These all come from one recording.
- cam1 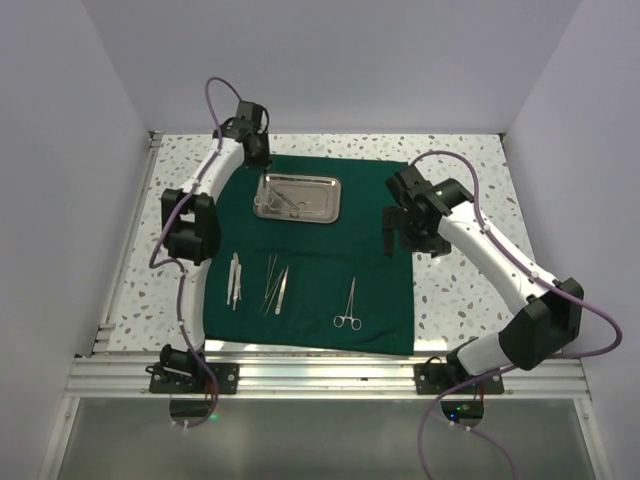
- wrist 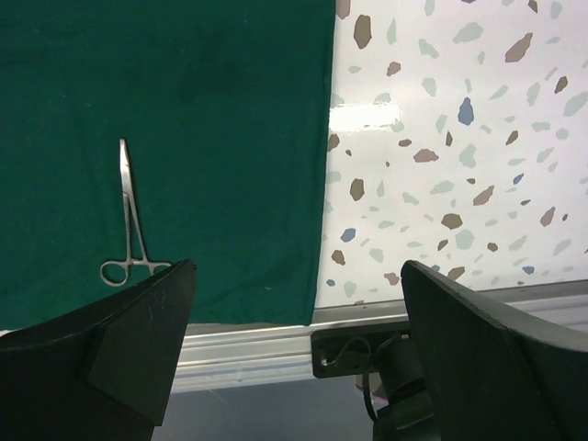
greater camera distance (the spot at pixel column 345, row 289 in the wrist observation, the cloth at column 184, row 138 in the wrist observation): the spot at pixel column 345, row 289 in the wrist observation
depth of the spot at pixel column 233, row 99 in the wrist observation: 257 millimeters
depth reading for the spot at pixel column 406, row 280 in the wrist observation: 143 millimeters
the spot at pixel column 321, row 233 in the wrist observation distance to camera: 320 millimeters
